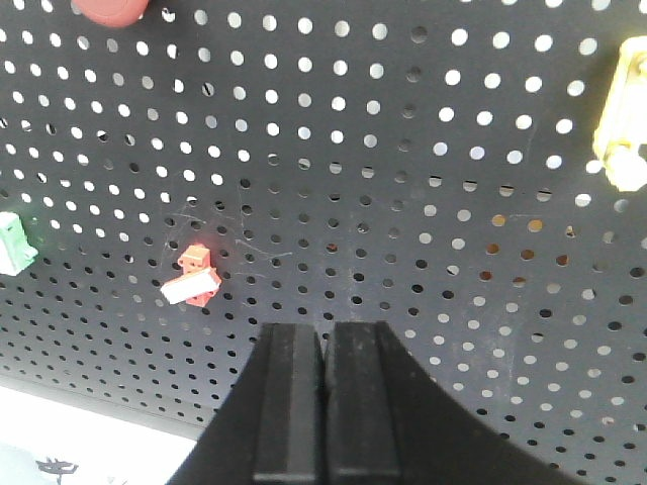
A straight line from the red switch at (193,278) to the spot at pixel (359,404) would be 219 mm long.
Measured in 3D, the distance from the yellow clip at (622,115) to the spot at pixel (376,425) is 168 mm.
The distance between the lens and the red switch at (193,278) is 283 mm.
Taking depth into account, the spot at pixel (636,64) and the spot at pixel (435,91) are 73 mm apart.
Measured from the camera, the closer of the yellow clip at (622,115) and the spot at pixel (376,425) is the spot at pixel (376,425).
Along the camera's viewing axis, the spot at pixel (359,404) is 78 mm out.
